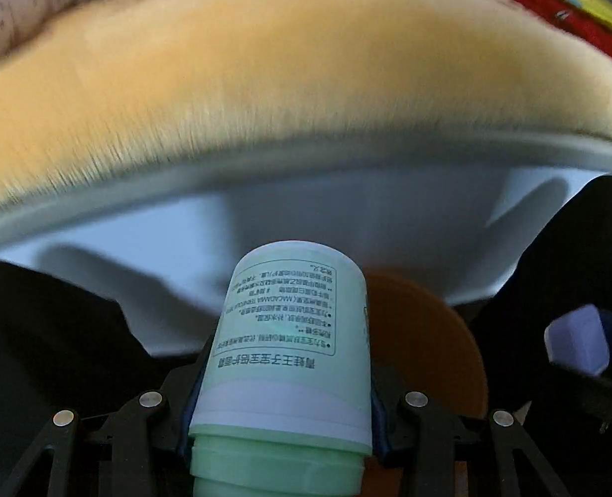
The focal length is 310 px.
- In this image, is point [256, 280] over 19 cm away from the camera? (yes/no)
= No
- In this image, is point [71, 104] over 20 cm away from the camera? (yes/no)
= No
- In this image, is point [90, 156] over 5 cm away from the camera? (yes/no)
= Yes
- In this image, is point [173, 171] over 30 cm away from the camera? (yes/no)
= No
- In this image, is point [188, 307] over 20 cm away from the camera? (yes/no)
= Yes
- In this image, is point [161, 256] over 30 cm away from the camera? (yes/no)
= No
